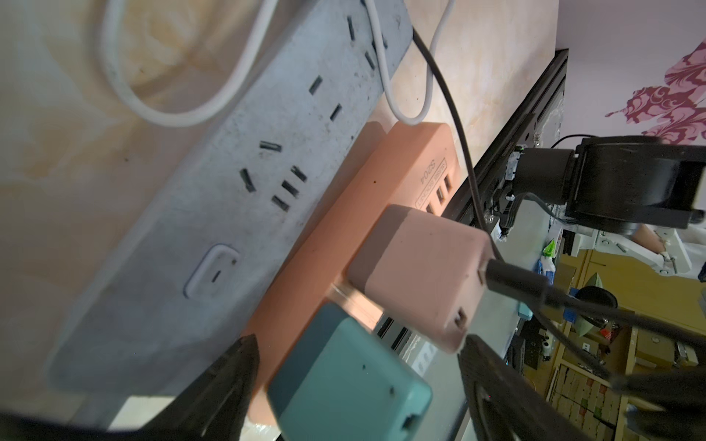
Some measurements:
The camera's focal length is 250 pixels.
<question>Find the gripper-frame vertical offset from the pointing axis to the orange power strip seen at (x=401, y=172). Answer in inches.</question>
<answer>up by 1.9in</answer>
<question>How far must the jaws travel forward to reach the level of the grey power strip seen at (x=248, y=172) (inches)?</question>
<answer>0.6in</answer>
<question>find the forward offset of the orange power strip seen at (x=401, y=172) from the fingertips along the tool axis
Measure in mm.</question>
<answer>62mm</answer>
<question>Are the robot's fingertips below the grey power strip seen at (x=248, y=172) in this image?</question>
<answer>yes</answer>
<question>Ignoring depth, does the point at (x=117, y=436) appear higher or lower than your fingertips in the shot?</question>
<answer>lower</answer>
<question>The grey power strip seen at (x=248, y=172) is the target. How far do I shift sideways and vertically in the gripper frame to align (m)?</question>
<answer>left by 0.035m, then up by 0.063m</answer>
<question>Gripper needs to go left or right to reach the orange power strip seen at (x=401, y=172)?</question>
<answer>right</answer>
